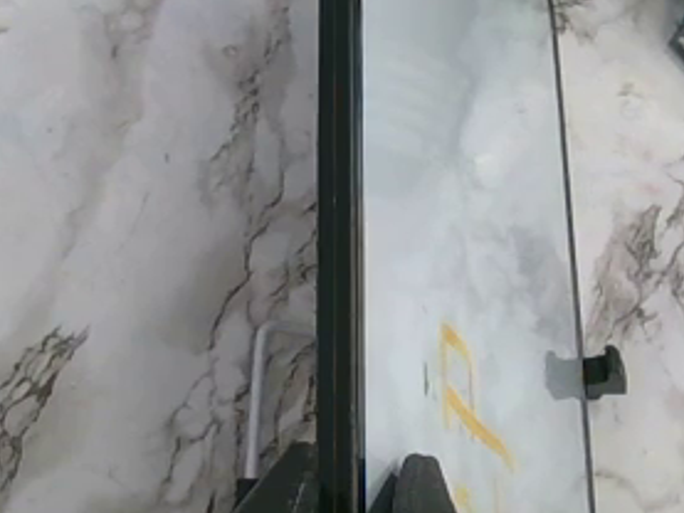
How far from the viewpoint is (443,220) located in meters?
0.192

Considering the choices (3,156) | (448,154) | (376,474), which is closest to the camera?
(376,474)

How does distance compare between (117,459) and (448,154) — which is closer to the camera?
(448,154)

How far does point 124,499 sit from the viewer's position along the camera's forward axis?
1.082 ft

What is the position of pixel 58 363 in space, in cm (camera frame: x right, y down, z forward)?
(-9.8, 3.8, 33.7)

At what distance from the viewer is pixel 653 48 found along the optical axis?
550 mm

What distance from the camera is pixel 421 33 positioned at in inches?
7.59

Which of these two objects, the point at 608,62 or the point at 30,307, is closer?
the point at 30,307

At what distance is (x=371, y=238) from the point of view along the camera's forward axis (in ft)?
0.477

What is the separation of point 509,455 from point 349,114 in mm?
121

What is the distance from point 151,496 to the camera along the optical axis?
1.095 ft

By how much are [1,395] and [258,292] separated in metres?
0.104

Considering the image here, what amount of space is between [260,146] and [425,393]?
25.6 cm

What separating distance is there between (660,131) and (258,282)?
0.866 ft

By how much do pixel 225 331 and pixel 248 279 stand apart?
24mm

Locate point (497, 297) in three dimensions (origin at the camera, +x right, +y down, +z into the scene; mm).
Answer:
(39, 10, 242)

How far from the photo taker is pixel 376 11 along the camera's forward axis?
0.162m

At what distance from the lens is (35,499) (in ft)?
1.040

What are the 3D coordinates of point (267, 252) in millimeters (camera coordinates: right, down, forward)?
(-29, -1, 390)

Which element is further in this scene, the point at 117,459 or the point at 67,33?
the point at 67,33

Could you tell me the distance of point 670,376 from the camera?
46.8cm

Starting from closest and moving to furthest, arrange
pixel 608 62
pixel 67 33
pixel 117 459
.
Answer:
1. pixel 117 459
2. pixel 67 33
3. pixel 608 62

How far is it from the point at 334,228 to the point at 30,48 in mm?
274
